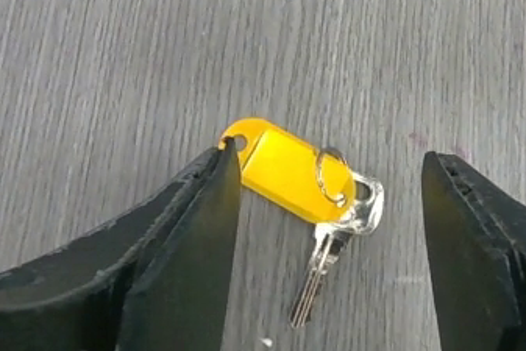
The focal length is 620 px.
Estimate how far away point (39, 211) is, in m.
0.20
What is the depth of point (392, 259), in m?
0.20
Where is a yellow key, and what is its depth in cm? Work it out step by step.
Pixel: (306, 178)
Edge pixels: (272, 201), (302, 141)
Apparent span = sqrt((302 - 272)^2 + (201 - 141)^2) = 67 px
True span: about 2.2 cm
Distance from the camera = focal length * true span / apparent span = 620 * 2.2 / 67 = 20.4 cm
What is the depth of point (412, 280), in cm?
19.9
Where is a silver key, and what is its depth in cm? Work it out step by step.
Pixel: (362, 220)
Edge pixels: (295, 299), (377, 182)
Apparent span = sqrt((377 - 295)^2 + (299 - 182)^2) = 143 px
True span: about 4.6 cm
Distance from the camera = focal length * true span / apparent span = 620 * 4.6 / 143 = 19.9 cm
